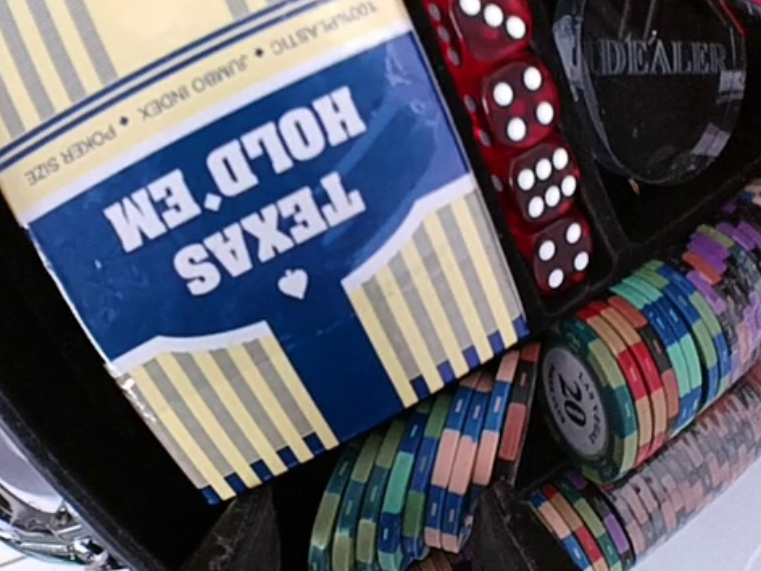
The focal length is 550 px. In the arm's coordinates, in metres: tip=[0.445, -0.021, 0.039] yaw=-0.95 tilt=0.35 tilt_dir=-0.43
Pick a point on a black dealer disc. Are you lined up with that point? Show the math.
Black dealer disc: at (652, 60)
Where the gripper would land: (374, 510)
Offset right in the picture ≈ 0.073 m
Offset up in the picture ≈ 0.080 m
Picture right, in the arm's axes = (cos(yaw), sin(yaw)) = (cos(-0.95), sin(-0.95)) = (0.582, -0.813)
Picture up, in the arm's axes = (-sin(yaw), cos(yaw)) = (0.813, 0.582)
Move = offset right · picture right + offset up · picture up = 0.073 · (0.582, -0.813) + 0.080 · (0.813, 0.582) = (0.108, -0.013) m
Target = tip + move = (0.445, -0.021) + (0.108, -0.013) = (0.553, -0.034) m
Distance to move = √(0.108² + (-0.013)²) = 0.109 m
Lined up (within 0.02 m)? 0.109 ≥ 0.02, so no
